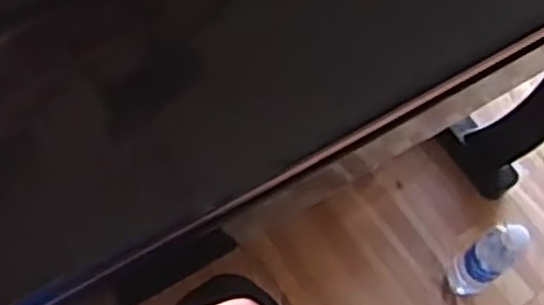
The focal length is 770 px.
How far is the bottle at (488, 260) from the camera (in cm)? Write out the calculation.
Endpoints: (451, 292), (524, 225)
Real size ~ 14.8 cm
Size in pixels = sqrt((524 - 451)**2 + (292 - 225)**2) = 99 px
Distance from the camera = focal length * real size / size in pixels = 770 * 14.8 / 99 = 115.1 cm
